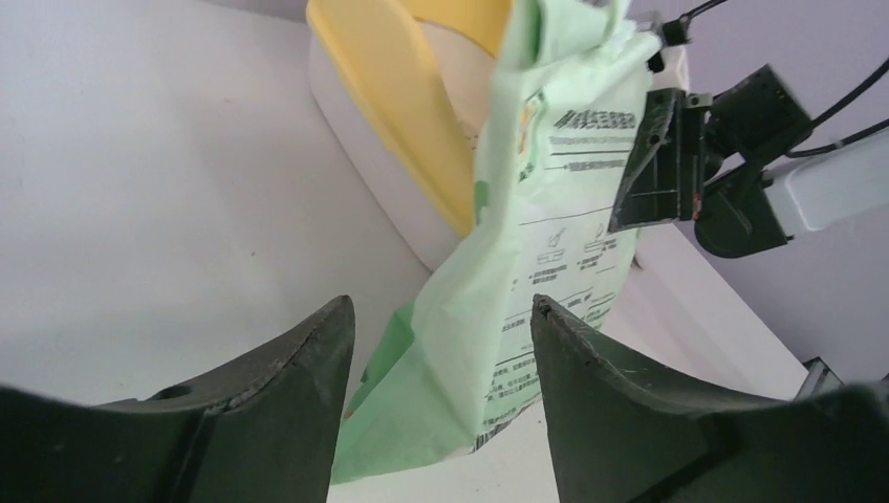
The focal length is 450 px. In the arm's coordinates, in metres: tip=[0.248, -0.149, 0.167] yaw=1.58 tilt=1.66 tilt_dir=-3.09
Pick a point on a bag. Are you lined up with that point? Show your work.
Bag: at (449, 385)
Where the gripper would land if it went straight down: (308, 469)
Gap right in the image: about 0.034 m
Gap up in the image: about 0.011 m
Image right, in the arm's axes = (cos(yaw), sin(yaw)) = (cos(1.58), sin(1.58)) = (-0.009, 1.000)
Image up, in the arm's axes = (-sin(yaw), cos(yaw)) = (-1.000, -0.009)
Move = gap right * image right + gap up * image up = 0.034 * (-0.009, 1.000) + 0.011 * (-1.000, -0.009) = (-0.011, 0.034) m
Goal = tip + move = (0.248, -0.149) + (-0.011, 0.034) = (0.237, -0.115) m
Length of the move = sqrt((-0.011)^2 + 0.034^2) = 0.036 m
Lined up (within 0.02 m)? 0.036 >= 0.02, so no
